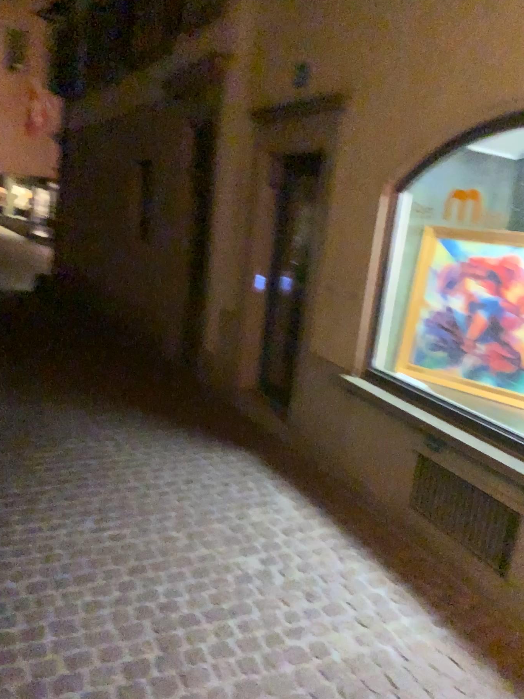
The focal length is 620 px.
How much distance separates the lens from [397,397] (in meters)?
3.44

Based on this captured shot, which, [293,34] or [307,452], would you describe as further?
[293,34]

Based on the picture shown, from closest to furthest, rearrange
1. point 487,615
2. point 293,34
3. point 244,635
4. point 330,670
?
point 330,670, point 244,635, point 487,615, point 293,34

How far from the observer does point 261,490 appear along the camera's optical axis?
12.3ft

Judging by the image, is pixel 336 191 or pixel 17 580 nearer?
pixel 17 580

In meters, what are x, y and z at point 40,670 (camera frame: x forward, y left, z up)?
(2.19, 0.77, -1.12)

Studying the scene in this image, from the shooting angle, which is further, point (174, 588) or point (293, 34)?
point (293, 34)

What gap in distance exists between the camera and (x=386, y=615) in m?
2.62

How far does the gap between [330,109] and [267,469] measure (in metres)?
2.39

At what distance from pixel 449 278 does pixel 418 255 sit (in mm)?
234

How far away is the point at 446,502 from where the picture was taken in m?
3.09

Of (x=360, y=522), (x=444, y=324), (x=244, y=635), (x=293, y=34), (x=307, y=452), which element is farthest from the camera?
(x=293, y=34)

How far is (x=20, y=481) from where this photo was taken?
367 cm

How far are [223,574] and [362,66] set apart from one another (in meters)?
3.00

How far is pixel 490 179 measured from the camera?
146 inches

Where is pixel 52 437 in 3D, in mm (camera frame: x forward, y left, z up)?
(4400, 1479, -623)

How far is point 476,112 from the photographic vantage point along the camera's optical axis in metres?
2.91

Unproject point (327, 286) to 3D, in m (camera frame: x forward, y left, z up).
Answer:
(4.18, -0.44, 0.42)

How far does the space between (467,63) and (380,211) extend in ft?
2.91

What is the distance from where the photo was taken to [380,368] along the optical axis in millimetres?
3747

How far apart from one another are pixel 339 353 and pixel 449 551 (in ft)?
4.62

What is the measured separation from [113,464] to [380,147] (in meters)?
2.55

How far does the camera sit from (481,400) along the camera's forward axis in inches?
131
